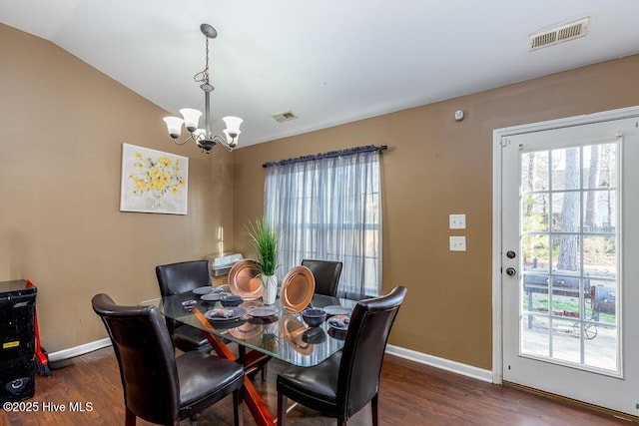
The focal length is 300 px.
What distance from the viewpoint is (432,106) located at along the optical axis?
2799 millimetres

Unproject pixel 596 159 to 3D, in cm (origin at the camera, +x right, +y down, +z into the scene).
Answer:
(202, -39, 216)

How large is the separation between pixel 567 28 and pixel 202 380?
304cm

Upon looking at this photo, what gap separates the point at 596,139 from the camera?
214 centimetres

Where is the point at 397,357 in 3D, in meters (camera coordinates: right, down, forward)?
(0.77, 1.42, 2.92)

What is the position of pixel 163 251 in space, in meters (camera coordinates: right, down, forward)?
(-1.92, 0.48, 3.63)

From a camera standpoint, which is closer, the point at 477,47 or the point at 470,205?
the point at 477,47

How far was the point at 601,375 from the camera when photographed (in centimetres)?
211

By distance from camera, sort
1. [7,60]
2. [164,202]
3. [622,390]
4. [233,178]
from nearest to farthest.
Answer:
[622,390] < [7,60] < [164,202] < [233,178]

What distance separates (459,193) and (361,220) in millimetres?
980

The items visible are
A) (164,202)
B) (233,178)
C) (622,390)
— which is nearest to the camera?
(622,390)

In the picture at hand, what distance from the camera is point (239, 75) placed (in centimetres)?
286

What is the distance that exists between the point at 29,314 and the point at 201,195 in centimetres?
213

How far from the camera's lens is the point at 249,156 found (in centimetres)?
430

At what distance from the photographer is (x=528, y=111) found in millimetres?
2365

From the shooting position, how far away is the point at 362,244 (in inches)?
123

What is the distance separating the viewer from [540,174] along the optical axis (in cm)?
235

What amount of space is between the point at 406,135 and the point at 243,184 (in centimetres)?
248

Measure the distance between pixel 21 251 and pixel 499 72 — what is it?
4325 mm

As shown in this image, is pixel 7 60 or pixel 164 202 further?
pixel 164 202

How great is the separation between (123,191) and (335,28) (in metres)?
2.76

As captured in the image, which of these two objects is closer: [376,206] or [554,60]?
[554,60]

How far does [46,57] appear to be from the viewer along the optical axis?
109 inches
